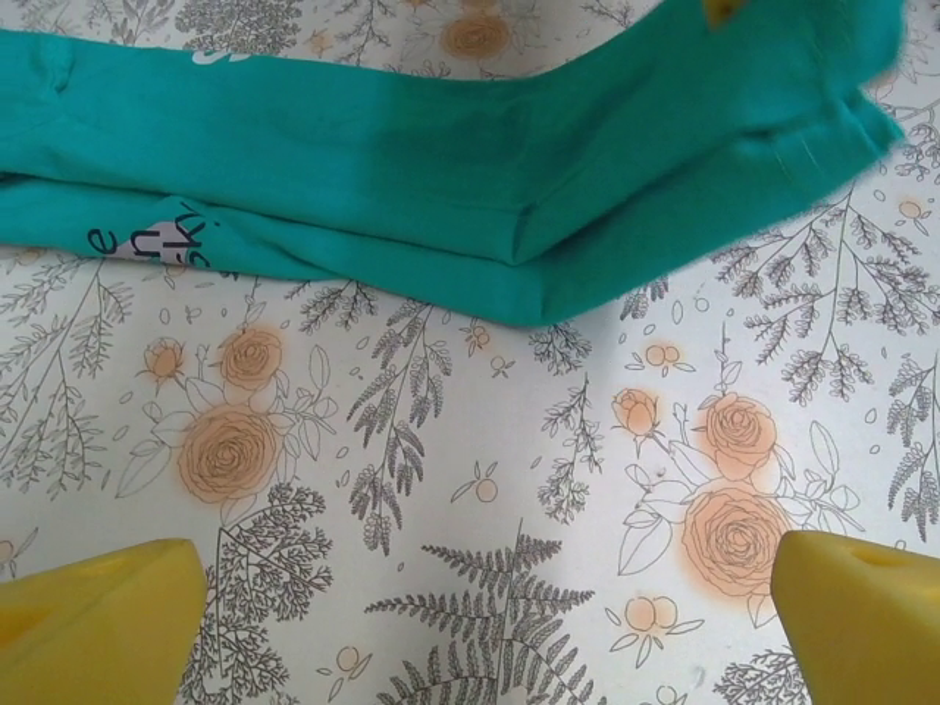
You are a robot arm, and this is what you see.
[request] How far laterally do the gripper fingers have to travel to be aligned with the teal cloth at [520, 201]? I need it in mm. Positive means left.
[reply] -18
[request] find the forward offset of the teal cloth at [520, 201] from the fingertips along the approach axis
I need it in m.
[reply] 0.186
